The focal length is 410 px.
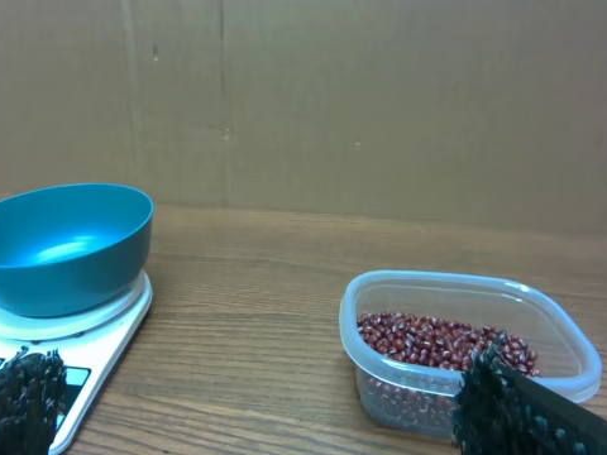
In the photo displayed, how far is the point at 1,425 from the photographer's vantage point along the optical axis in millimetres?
69

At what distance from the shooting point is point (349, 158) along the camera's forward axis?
592mm

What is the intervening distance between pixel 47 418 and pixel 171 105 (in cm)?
56.2

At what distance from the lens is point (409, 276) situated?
0.344 meters

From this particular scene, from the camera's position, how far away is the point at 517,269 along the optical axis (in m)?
0.505

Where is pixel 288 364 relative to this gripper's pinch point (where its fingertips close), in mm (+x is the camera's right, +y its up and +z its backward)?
(-4, -81, -251)

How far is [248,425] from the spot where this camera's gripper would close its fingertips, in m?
0.224

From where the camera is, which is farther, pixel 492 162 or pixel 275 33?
pixel 492 162

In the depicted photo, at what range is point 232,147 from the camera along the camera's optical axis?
0.600 meters

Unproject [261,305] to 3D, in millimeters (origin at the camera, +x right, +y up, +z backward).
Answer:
(-44, -79, -416)

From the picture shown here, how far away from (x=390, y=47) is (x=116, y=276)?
426 millimetres

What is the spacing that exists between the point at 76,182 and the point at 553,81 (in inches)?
27.48

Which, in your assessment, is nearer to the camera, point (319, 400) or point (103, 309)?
point (319, 400)

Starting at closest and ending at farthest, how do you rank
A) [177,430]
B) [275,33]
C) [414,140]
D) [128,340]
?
[177,430]
[128,340]
[275,33]
[414,140]

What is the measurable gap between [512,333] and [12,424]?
34.8 cm

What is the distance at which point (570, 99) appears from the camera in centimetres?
53.6

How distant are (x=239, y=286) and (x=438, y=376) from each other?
0.247 meters

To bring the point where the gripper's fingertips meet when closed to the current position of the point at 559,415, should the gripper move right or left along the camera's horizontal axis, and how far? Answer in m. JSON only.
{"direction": "right", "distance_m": 0.051}

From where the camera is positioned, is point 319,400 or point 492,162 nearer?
point 319,400

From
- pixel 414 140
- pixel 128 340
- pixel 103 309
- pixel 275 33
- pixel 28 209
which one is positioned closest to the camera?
pixel 103 309

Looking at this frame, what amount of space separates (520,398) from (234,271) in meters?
0.412

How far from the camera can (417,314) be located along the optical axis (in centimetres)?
34.7

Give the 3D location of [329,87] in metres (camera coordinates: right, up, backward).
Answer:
(0.034, 0.188, -0.556)

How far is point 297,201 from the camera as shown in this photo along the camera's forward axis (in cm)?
62.5

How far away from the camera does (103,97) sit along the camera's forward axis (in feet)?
1.920

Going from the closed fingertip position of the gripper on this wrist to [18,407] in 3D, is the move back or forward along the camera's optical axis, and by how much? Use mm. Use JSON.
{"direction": "back", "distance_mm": 21}

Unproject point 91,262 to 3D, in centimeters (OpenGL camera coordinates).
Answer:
(-16.2, -2.7, -30.0)
